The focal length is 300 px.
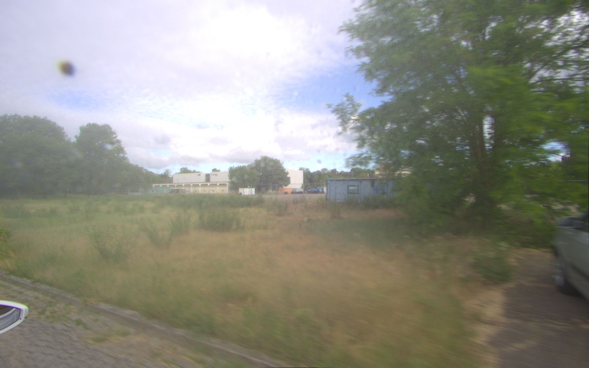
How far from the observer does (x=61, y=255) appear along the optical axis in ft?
20.4

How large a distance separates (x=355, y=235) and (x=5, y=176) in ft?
212

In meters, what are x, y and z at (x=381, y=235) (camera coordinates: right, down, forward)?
(2.11, 1.08, 7.37)

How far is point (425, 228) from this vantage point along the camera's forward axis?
7.01 m

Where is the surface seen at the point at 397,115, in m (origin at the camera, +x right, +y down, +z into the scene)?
(2.41, -1.69, 7.10)

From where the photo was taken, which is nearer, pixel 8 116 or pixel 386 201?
pixel 386 201

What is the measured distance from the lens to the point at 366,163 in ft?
23.8

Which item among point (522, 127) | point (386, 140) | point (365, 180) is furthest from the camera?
point (365, 180)

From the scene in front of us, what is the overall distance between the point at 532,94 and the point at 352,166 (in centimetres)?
361

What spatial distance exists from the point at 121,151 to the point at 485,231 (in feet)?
170

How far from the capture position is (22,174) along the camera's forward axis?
164 ft

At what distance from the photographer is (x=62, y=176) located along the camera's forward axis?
5027 centimetres

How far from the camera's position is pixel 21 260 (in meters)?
6.04

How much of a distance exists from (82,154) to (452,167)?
55.5 meters

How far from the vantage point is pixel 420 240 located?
6.82 metres

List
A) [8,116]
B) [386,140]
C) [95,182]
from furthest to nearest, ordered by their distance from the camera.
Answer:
1. [8,116]
2. [95,182]
3. [386,140]

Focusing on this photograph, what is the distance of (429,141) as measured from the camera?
6.86 m

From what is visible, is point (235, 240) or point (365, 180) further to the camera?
point (365, 180)

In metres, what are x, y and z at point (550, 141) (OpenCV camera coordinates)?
(4.24, -0.76, 5.00)

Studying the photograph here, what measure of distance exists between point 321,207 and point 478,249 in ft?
36.9

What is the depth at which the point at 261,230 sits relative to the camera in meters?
10.2

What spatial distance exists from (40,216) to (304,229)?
48.0 feet
